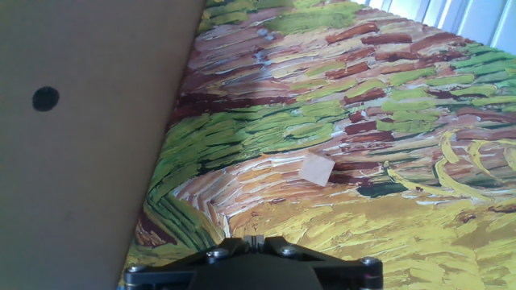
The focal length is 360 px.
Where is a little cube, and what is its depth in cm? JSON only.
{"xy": [317, 168], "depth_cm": 39.3}
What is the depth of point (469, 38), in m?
0.402
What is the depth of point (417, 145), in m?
0.412
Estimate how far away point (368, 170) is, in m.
0.418
